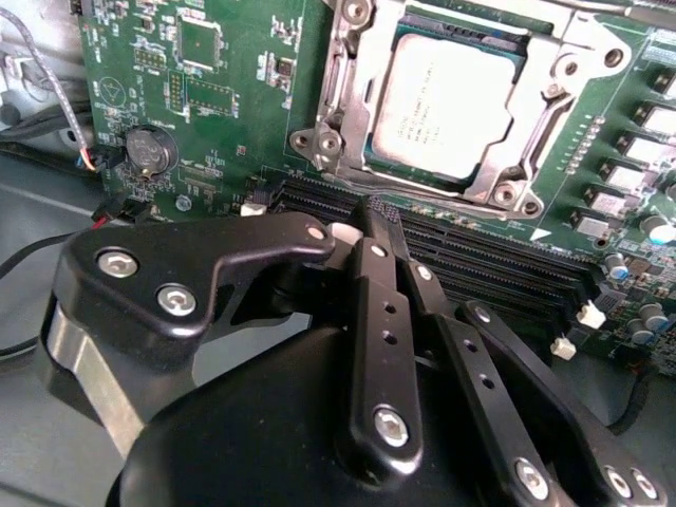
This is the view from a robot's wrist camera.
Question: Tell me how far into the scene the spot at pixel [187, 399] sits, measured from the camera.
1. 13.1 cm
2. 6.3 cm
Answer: 2

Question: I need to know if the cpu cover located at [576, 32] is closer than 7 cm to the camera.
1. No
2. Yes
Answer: 1

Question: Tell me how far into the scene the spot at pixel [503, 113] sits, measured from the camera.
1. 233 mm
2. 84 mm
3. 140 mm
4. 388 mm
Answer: 3

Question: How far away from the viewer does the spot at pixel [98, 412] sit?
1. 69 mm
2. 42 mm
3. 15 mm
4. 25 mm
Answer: 1

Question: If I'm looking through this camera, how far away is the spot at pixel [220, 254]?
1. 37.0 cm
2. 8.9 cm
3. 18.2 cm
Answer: 2

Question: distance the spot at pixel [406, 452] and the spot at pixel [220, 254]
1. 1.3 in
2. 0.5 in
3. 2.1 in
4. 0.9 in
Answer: 3

